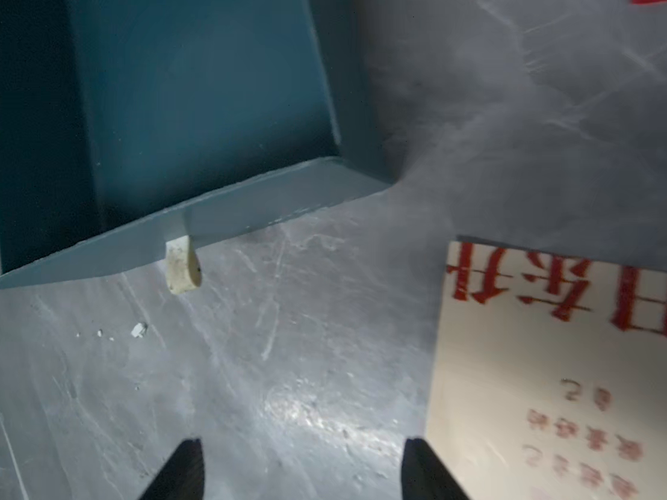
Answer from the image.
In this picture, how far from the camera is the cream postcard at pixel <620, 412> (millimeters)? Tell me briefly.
About 129 mm from the camera.
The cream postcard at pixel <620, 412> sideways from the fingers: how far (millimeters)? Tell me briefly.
From here, 108 mm to the right.
